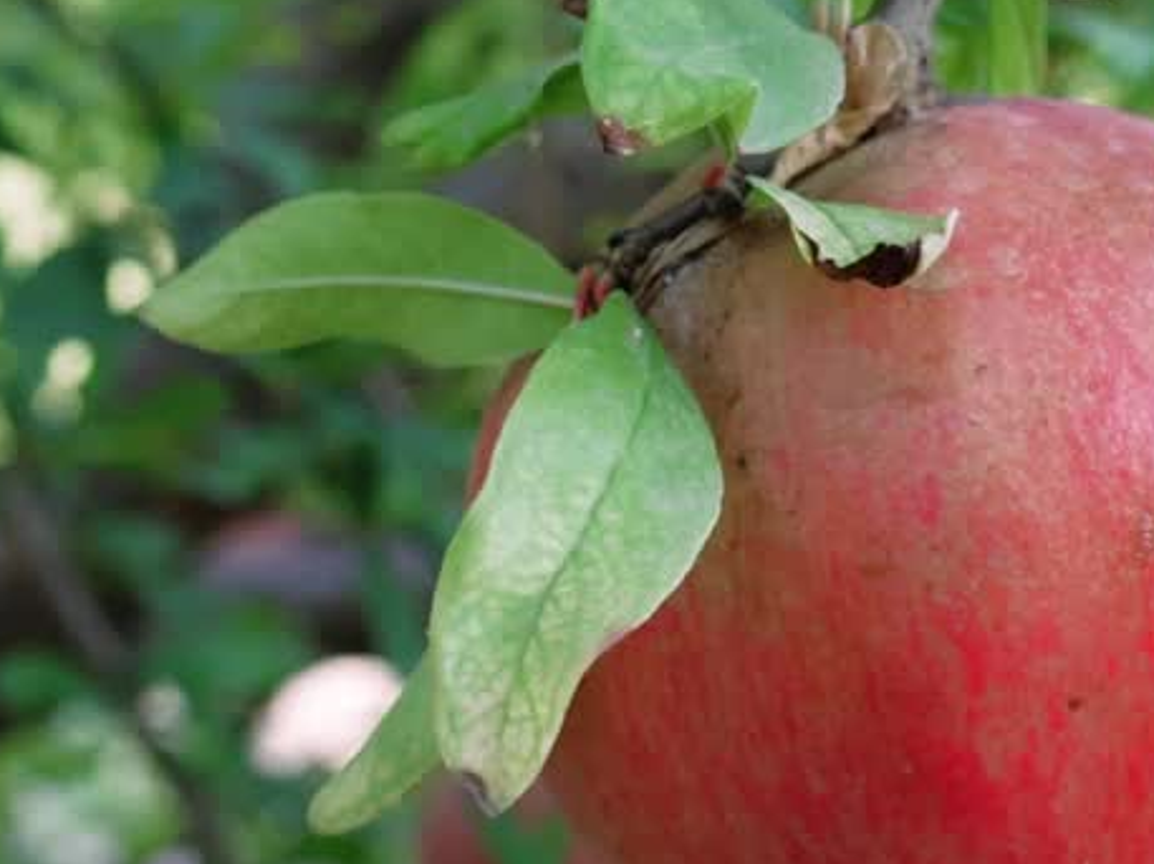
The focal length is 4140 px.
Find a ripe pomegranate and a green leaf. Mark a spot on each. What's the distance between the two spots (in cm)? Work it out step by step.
Ripe pomegranate: at (1046, 610), depth ≈ 38.9 cm
Green leaf: at (564, 544), depth ≈ 37.4 cm
Difference across the image ≈ 4.4 cm
Depth difference = 38.9 − 37.4 = 1.5 cm
Straight-line distance = √(difference across the image² + depth difference²) = √(4.4² + 1.5²) = 4.6 cm
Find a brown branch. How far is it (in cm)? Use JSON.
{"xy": [170, 771], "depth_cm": 74.1}
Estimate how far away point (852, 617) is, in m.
0.390
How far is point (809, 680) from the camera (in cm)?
39.3
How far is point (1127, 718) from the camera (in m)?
0.396
